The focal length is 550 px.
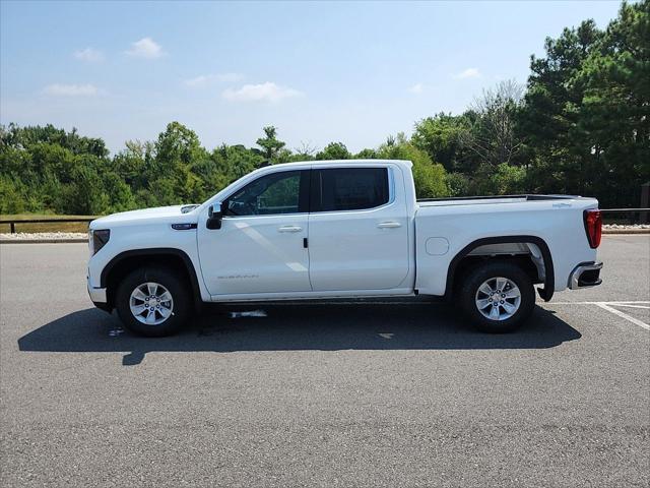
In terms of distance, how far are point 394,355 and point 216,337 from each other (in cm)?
206

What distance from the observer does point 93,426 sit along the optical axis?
12.9 ft

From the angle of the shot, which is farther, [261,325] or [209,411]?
[261,325]

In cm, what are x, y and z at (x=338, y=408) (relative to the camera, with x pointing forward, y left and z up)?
(419, -11, -126)

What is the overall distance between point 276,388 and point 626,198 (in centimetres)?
2784

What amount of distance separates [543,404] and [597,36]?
35.5 meters

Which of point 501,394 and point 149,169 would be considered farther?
point 149,169

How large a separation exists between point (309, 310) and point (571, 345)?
3.28 meters

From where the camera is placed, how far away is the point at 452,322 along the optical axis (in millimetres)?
6652

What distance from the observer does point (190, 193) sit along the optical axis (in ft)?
209

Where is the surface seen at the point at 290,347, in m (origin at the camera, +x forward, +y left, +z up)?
(5.79, 0.36, -1.09)

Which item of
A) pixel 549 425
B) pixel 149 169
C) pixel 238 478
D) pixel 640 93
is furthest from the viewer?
pixel 149 169

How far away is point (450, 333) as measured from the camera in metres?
6.15

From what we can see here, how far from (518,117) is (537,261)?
27.5 meters

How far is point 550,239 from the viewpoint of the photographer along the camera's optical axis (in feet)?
19.4

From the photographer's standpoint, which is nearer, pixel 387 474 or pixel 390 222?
pixel 387 474

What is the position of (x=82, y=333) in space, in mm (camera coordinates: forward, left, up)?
(6469, 2869, -1065)

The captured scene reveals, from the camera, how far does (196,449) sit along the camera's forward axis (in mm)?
3566

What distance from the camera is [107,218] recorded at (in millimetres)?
6426

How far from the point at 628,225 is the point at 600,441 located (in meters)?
19.3

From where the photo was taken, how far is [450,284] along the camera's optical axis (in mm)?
6078

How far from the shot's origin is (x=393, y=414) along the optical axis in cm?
405

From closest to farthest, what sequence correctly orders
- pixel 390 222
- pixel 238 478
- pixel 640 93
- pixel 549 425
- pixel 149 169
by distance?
pixel 238 478, pixel 549 425, pixel 390 222, pixel 640 93, pixel 149 169
